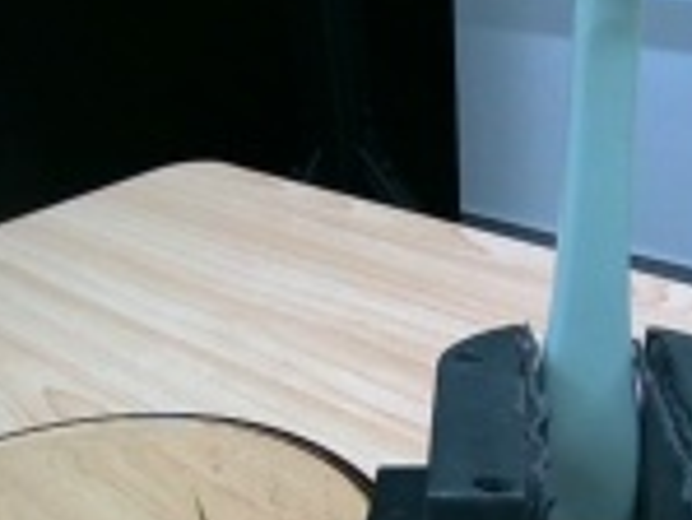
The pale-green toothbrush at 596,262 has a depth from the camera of 98 millimetres.
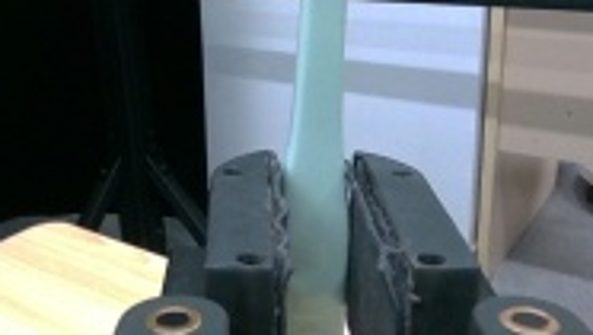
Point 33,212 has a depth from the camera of 1558 millimetres.
